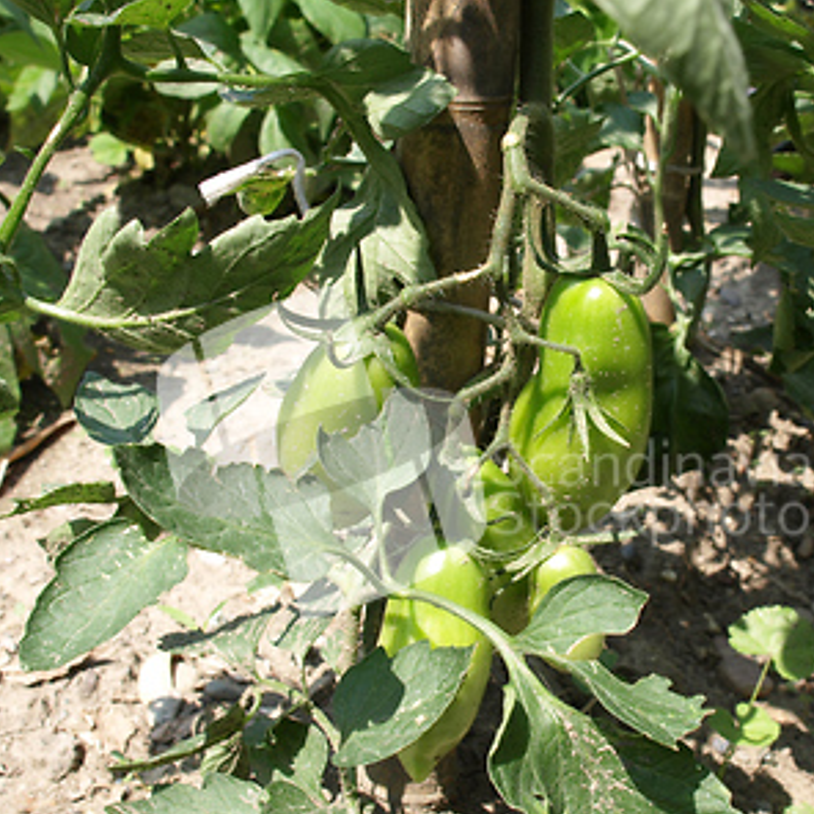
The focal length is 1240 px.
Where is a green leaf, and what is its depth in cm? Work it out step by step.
Pixel: (188, 276)
Edges: (59, 301), (320, 248)
Span in the image = sqrt((320 - 59)**2 + (301 - 248)**2) = 266 px
Physical span ~ 7.2 cm
Depth = focal length * physical span / span in the image = 1240 * 7.2 / 266 = 33.6 cm
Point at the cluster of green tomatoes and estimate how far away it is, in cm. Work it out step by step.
Pixel: (515, 496)
Edges: (400, 754), (603, 281)
Span in the image = sqrt((603 - 400)**2 + (754 - 281)**2) = 515 px
Physical span ~ 15.2 cm
Depth = focal length * physical span / span in the image = 1240 * 15.2 / 515 = 36.6 cm
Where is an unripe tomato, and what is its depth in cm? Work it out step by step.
Pixel: (606, 383)
Edges: (573, 526), (600, 281)
Span in the image = sqrt((600 - 573)**2 + (526 - 281)**2) = 246 px
Physical span ~ 7.3 cm
Depth = focal length * physical span / span in the image = 1240 * 7.3 / 246 = 36.8 cm
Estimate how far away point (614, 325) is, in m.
0.362
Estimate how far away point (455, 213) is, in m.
0.380
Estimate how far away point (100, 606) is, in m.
0.338
